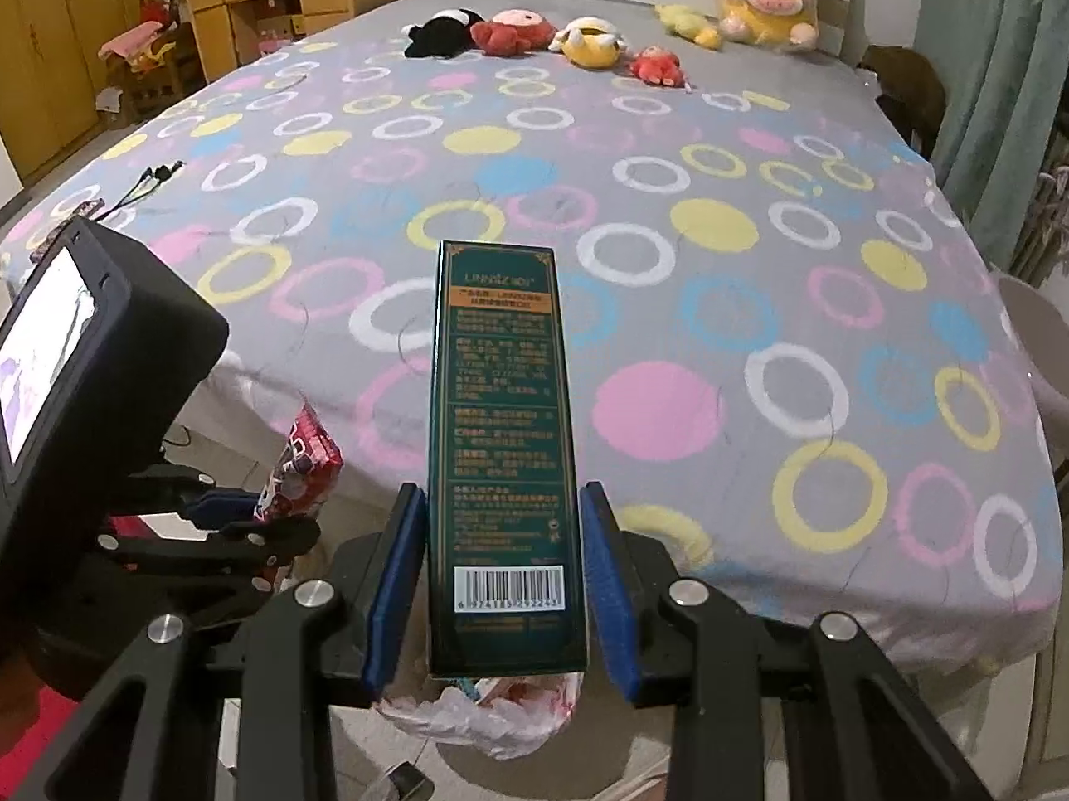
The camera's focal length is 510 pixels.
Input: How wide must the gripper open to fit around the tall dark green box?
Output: About 0.035 metres.
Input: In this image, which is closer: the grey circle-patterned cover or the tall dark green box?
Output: The tall dark green box.
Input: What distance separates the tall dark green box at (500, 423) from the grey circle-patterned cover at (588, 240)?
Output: About 0.449 metres.
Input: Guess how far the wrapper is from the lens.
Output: About 0.186 metres.
